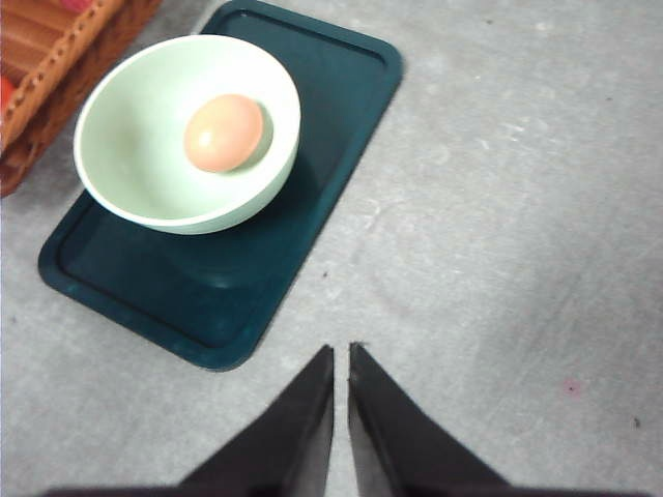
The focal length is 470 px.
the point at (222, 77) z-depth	31.8 cm
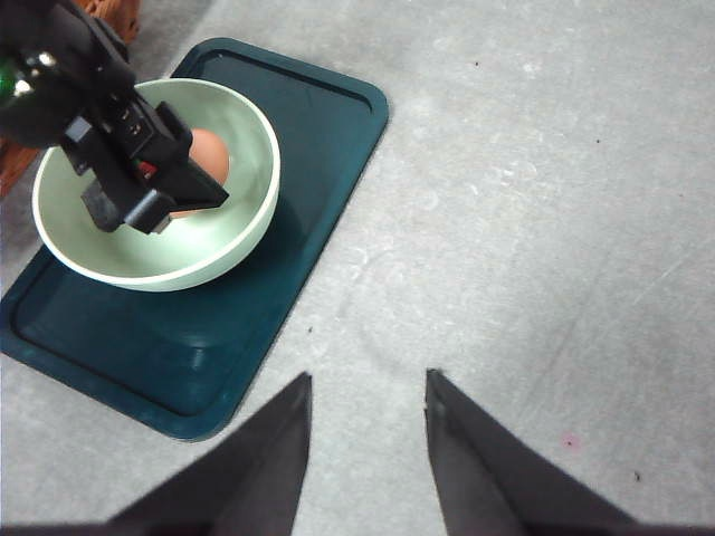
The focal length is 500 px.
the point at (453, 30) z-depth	40.0 cm
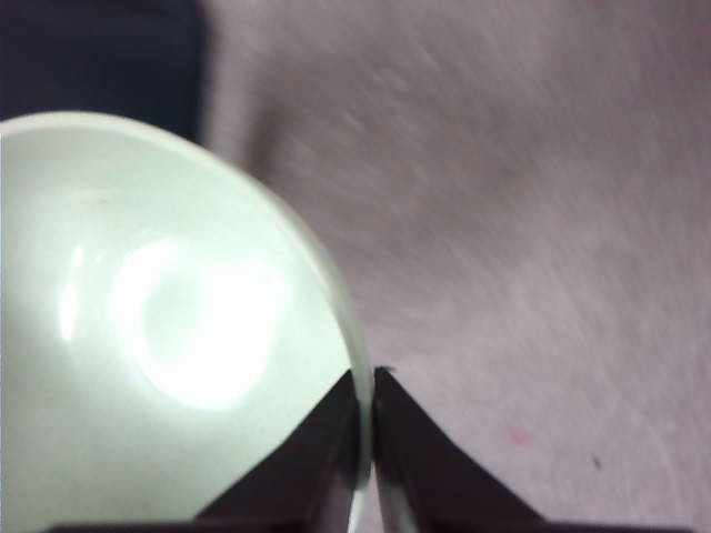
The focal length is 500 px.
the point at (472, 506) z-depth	6.9 cm
